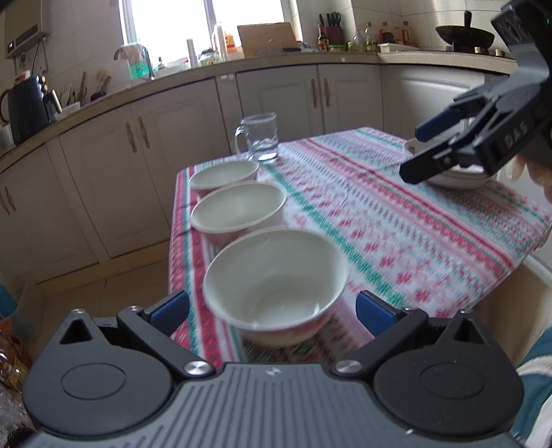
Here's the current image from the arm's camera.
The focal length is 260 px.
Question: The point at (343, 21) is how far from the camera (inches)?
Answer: 46.3 in

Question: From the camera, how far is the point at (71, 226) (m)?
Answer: 0.975 m

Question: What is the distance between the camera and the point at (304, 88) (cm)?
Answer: 103.5 cm

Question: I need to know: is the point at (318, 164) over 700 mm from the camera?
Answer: nope

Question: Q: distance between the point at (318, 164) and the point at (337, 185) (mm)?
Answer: 103 mm

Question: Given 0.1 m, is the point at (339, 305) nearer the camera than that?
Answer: nope

